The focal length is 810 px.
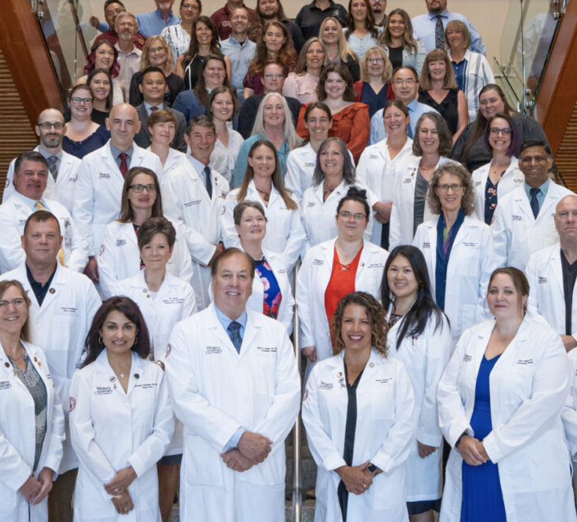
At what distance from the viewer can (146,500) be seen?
140 inches

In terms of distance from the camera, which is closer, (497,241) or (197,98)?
(497,241)

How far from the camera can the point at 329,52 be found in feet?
22.7

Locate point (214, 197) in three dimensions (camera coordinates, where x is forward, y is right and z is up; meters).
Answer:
(5.49, -0.49, 0.42)

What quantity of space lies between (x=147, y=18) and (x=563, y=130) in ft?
13.6

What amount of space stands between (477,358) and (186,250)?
2022 mm

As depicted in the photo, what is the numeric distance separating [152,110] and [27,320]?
9.18 feet

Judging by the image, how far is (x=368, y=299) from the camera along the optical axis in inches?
143

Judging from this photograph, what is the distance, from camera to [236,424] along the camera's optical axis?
343 centimetres

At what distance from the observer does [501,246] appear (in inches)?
188

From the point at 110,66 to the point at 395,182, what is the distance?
3207 mm

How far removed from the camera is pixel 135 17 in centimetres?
787

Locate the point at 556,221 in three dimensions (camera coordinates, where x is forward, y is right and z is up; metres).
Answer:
(4.27, 1.42, 0.21)

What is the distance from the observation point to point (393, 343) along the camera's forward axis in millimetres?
3967

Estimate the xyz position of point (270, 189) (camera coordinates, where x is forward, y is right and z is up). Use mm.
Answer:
(5324, -115, 463)

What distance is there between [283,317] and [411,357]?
94 cm

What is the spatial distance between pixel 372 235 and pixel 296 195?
60 cm

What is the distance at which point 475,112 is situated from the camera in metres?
6.83

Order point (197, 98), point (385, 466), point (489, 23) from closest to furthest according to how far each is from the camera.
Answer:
point (385, 466) < point (197, 98) < point (489, 23)

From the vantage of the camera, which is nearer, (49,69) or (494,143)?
(494,143)

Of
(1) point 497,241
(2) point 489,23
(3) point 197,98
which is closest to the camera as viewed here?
(1) point 497,241

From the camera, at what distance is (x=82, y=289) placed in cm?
418

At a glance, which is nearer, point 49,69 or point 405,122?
point 405,122
